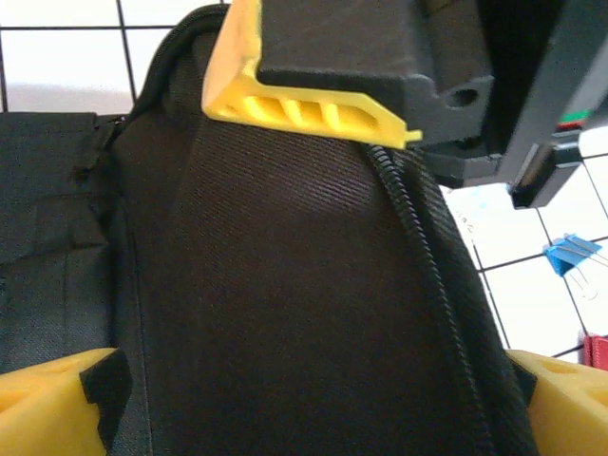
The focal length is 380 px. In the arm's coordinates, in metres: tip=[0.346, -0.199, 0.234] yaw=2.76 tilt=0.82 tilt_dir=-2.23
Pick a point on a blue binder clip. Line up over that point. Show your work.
Blue binder clip: at (573, 255)
Spot straight below the gripper: (227, 357)
Offset right in the image ≈ 0.350 m
Offset up in the image ≈ 0.102 m
Image right, in the arm's axes = (cos(yaw), sin(yaw)) = (cos(2.76), sin(2.76)) = (-0.928, 0.372)
Image up, in the arm's axes = (-sin(yaw), cos(yaw)) = (-0.372, -0.928)
Move = offset right × image right + offset up × image up = 0.350 × (-0.928, 0.372) + 0.102 × (-0.372, -0.928) = (-0.363, 0.036) m
Goal = tip + move = (0.346, -0.199) + (-0.363, 0.036) = (-0.017, -0.163) m
Length of the move = √((-0.363)² + 0.036²) = 0.365 m
Lined up before moving (within 0.02 m)? 0.365 ≥ 0.02, so no
